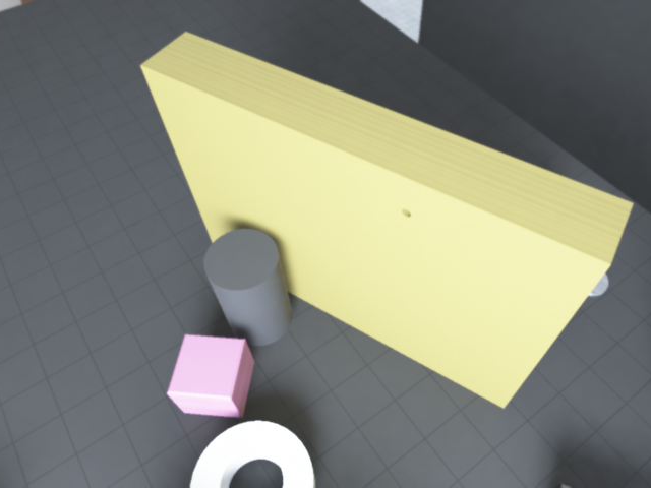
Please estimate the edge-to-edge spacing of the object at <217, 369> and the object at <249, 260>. about 1 centimetre
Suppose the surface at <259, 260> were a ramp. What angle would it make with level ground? about 0°
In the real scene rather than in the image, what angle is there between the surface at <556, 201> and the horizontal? about 0°
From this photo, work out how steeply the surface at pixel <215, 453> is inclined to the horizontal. about 0°
